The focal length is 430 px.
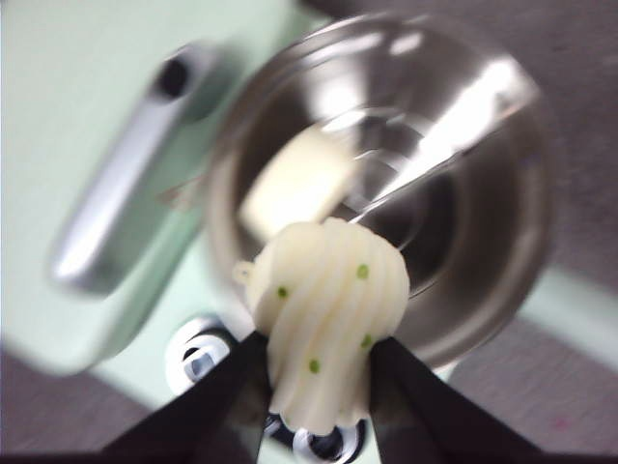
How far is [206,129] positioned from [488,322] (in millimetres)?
174

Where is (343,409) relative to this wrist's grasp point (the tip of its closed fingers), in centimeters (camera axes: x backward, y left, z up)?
(1.8, -0.5, -1.3)

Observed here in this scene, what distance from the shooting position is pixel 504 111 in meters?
0.18

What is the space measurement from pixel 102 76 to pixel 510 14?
0.28m

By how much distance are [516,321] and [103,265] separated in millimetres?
273

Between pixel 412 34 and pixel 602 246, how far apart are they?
0.23 metres

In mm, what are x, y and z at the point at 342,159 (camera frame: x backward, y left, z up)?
(-204, -12, 33)

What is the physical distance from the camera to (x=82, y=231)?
0.21 m

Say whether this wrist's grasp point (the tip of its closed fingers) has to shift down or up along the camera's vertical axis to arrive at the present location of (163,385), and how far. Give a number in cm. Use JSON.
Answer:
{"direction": "down", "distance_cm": 6.6}

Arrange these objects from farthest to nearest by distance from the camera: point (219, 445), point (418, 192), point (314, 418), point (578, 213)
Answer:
point (578, 213)
point (418, 192)
point (314, 418)
point (219, 445)

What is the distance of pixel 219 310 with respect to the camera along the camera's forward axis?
10.68 inches

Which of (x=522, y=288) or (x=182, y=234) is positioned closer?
(x=522, y=288)

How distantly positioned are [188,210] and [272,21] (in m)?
0.12

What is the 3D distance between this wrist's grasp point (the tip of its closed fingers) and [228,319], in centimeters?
15.9

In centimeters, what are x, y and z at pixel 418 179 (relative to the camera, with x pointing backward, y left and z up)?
(-22.9, -5.4, 2.7)

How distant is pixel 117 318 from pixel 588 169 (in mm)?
330

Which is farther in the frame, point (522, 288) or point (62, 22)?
point (62, 22)

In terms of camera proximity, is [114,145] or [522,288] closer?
[522,288]

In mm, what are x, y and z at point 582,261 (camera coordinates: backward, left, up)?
(-315, -192, -22)

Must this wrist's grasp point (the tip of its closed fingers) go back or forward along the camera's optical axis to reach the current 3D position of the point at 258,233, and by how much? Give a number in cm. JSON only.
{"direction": "forward", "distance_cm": 8.7}

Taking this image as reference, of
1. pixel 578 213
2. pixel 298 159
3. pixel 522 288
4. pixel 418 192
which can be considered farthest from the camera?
pixel 578 213

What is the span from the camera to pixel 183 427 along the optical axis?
0.07 metres

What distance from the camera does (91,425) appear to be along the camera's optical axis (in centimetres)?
32.9

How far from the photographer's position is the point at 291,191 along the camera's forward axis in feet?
0.66

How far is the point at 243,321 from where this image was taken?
0.631 feet

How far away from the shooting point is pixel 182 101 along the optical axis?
0.673ft

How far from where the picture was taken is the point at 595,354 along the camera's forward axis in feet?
1.02
